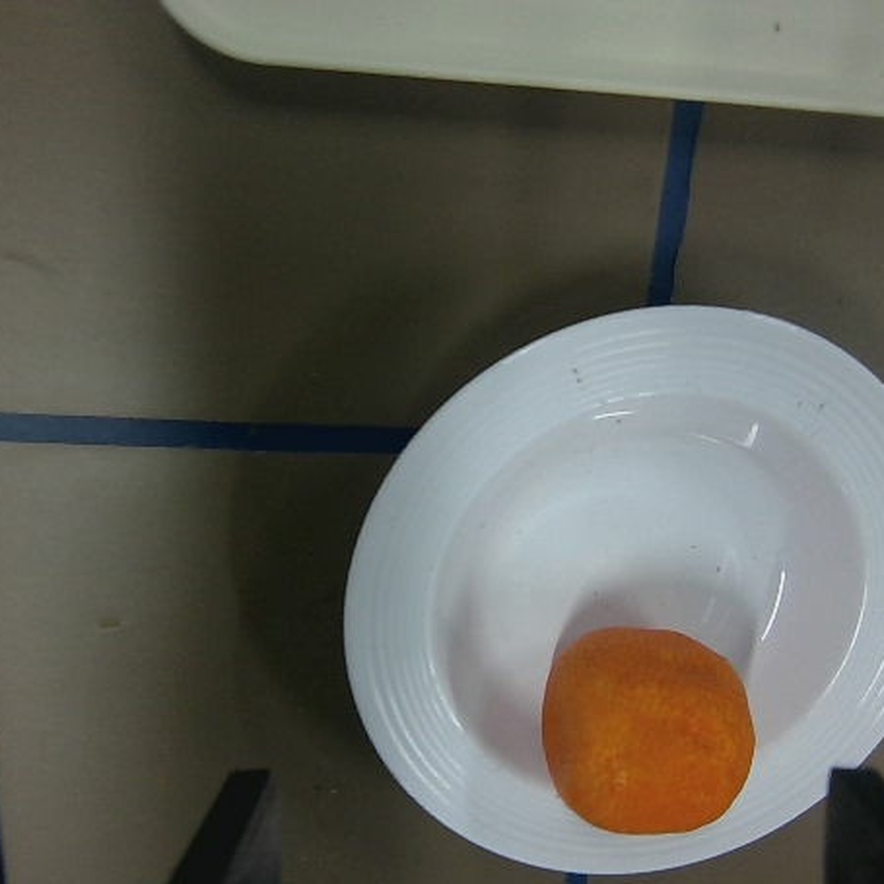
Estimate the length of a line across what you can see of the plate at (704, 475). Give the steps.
True size ≈ 21.8 cm
Edge pixels: (416, 798), (876, 379)
Size in pixels = sqrt((876 - 416)^2 + (798 - 379)^2) = 622 px
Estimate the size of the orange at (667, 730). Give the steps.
True size ≈ 7.2 cm
Edge pixels: (543, 730), (752, 730)
Size in pixels = 752 - 543 = 209 px
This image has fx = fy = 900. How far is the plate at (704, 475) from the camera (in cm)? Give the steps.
Depth = focal length * true size / size in pixels = 900 * 21.8 / 622 = 31.5 cm
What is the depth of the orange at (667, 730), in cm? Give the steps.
Depth = focal length * true size / size in pixels = 900 * 7.2 / 209 = 31.0 cm
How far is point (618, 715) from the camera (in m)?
0.298
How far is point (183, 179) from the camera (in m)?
0.281
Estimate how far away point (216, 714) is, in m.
0.344
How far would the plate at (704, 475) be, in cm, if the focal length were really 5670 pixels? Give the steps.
Depth = focal length * true size / size in pixels = 5670 * 21.8 / 622 = 198.7 cm
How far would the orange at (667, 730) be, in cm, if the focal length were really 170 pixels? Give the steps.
Depth = focal length * true size / size in pixels = 170 * 7.2 / 209 = 5.9 cm
